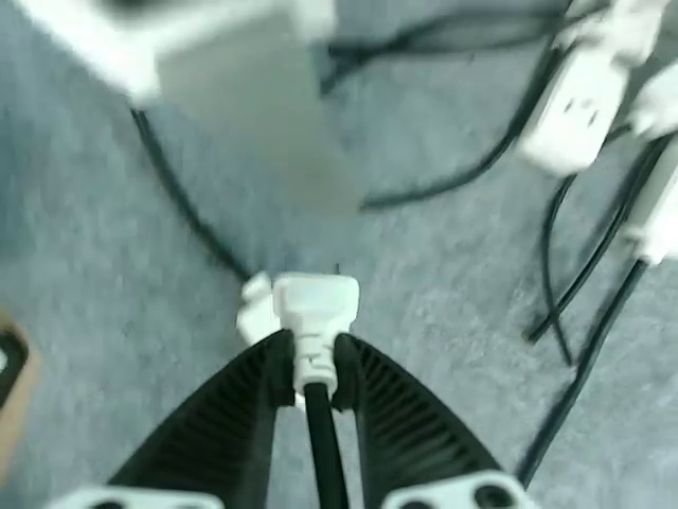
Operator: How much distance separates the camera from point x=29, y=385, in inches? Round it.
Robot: ~8 inches.
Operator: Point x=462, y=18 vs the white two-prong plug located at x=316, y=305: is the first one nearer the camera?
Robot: No.
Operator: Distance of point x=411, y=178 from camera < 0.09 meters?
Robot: No.
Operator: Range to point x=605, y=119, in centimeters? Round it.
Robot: ~20 centimeters.
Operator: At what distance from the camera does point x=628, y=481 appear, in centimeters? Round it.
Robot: ~22 centimeters.
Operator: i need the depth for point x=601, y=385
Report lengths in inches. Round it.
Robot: ~9 inches.
